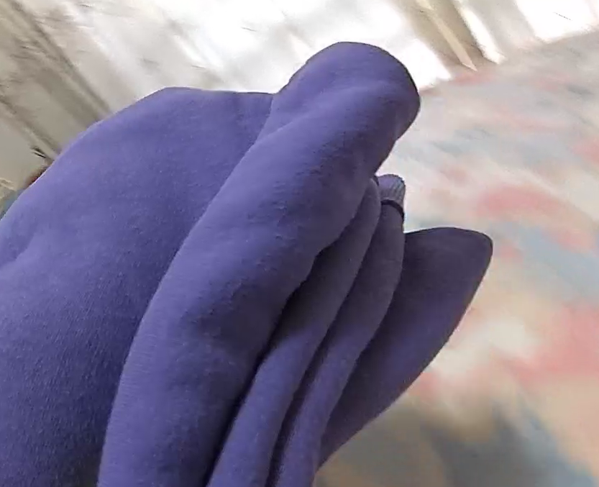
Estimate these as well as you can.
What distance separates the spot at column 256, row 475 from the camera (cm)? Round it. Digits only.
7

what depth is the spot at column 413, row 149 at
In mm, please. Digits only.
865

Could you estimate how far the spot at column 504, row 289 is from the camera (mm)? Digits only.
441

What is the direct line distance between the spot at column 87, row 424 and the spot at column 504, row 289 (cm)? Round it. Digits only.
44

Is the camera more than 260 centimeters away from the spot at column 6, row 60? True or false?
False

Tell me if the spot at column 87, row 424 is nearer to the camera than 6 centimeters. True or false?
False

